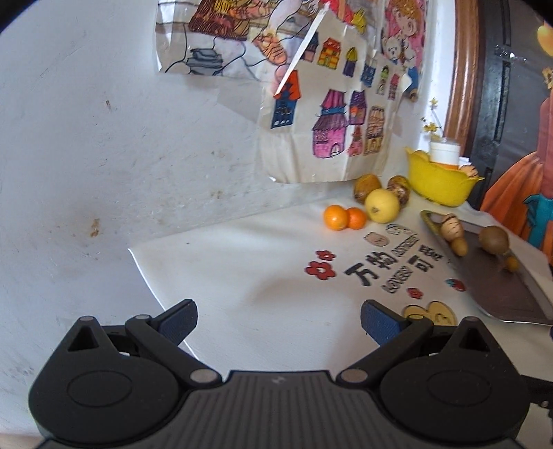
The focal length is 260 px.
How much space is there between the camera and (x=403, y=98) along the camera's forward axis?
48.6 centimetres

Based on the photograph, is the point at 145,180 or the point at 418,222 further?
the point at 418,222

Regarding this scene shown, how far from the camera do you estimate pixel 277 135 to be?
0.311 m

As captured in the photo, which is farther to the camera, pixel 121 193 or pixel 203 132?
pixel 203 132

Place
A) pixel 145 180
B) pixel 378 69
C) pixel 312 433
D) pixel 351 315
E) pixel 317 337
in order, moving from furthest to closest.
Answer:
pixel 378 69
pixel 145 180
pixel 351 315
pixel 317 337
pixel 312 433

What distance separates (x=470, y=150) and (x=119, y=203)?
1007 millimetres

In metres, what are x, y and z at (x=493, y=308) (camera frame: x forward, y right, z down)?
(0.225, 0.263, 0.084)

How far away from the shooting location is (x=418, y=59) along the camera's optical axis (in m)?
0.456

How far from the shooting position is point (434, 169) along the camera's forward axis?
479 millimetres

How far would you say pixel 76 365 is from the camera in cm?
5.1

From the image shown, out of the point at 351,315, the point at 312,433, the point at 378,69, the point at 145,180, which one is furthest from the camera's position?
the point at 378,69

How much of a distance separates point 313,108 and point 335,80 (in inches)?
2.51

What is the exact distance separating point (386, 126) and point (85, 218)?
54.9 cm

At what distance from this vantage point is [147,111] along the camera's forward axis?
19.8cm

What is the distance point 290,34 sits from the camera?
24.3 centimetres

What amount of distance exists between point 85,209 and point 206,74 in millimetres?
182

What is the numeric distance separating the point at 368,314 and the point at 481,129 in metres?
0.941

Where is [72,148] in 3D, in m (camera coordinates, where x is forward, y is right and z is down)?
(0.164, -0.185, -0.083)

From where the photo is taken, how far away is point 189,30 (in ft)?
0.573

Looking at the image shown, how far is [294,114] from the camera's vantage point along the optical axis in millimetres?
313

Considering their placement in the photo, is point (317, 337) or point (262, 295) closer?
point (317, 337)

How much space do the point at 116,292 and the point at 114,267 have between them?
0.114ft

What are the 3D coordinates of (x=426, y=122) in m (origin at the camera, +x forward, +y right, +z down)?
(0.549, 0.395, -0.316)
